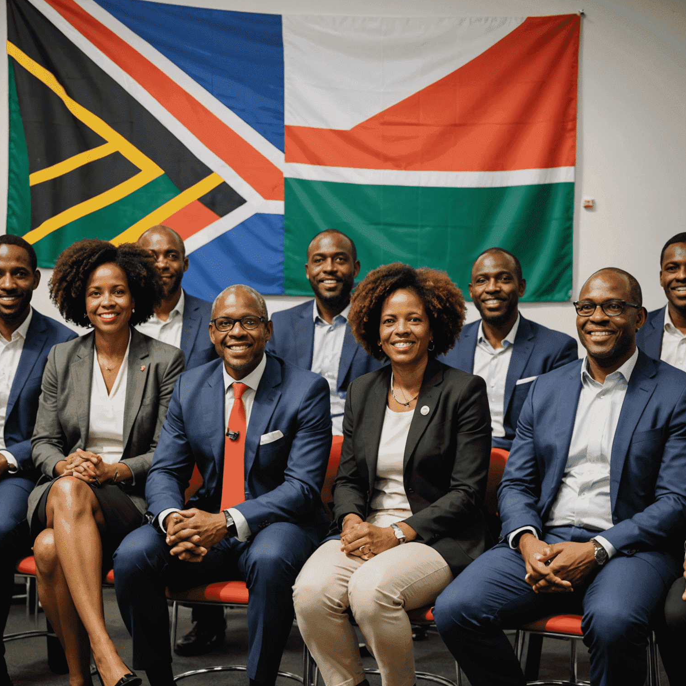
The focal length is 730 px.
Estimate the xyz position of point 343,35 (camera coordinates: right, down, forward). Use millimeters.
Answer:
(6, -2112, 5025)

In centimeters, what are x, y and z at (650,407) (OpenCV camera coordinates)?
(104, 22, 248)

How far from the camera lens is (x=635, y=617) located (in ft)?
6.94

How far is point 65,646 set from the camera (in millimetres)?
2669

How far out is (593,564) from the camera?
2314 millimetres

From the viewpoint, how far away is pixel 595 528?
250 centimetres

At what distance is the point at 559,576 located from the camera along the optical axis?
90.6 inches

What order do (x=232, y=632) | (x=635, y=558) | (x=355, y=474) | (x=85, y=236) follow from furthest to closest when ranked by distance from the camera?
(x=85, y=236)
(x=232, y=632)
(x=355, y=474)
(x=635, y=558)

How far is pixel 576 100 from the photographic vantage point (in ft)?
16.4

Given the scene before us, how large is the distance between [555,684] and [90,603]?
1863 mm

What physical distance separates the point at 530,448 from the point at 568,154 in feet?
9.72

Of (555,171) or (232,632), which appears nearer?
(232,632)

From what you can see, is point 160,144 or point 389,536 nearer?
point 389,536

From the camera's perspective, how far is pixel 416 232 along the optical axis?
16.6ft

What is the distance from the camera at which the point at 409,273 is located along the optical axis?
2945 millimetres

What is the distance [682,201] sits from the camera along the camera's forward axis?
5.01 m

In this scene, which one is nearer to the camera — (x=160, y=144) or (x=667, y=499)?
(x=667, y=499)

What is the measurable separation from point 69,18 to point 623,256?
408 cm

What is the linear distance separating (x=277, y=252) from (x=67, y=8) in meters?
2.13

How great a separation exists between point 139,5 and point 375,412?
3653mm

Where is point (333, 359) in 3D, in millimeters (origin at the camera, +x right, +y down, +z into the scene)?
(-52, 89, 3971)

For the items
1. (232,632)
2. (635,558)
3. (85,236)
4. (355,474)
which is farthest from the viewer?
(85,236)

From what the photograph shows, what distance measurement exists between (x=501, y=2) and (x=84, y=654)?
4.70m
